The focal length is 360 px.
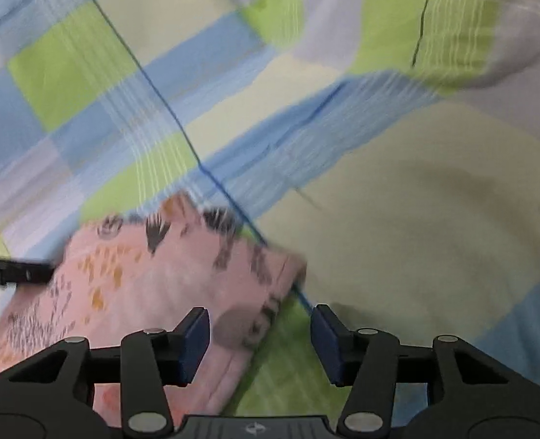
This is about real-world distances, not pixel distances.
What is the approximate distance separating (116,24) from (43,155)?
23.4cm

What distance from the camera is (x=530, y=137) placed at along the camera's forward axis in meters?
0.165

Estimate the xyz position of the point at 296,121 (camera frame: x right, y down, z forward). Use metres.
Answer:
(0.023, -0.084, 0.308)

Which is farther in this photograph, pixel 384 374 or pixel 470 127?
pixel 470 127

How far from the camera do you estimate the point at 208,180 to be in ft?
1.007

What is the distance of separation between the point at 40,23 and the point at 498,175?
2.025 ft

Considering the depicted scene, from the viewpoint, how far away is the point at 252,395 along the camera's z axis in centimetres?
15.8

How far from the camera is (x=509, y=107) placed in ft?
0.619

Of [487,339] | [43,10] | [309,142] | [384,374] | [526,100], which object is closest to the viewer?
[384,374]

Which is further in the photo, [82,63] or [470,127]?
[82,63]

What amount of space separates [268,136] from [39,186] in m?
0.399

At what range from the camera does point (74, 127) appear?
49.4 centimetres

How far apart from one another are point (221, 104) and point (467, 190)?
14.40 inches

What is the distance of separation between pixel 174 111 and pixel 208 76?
0.243 ft

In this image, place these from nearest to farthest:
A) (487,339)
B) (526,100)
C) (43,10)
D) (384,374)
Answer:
(384,374) → (487,339) → (526,100) → (43,10)

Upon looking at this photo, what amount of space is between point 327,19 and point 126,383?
42.4 cm

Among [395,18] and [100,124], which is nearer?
[395,18]

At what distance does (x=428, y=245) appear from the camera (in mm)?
161

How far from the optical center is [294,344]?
16.3cm

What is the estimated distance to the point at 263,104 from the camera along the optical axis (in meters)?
0.380

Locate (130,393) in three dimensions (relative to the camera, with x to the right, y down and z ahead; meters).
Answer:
(-0.028, 0.034, 0.063)

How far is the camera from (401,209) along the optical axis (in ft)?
0.590

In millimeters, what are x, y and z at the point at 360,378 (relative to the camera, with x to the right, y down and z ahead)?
(20, 34, 72)
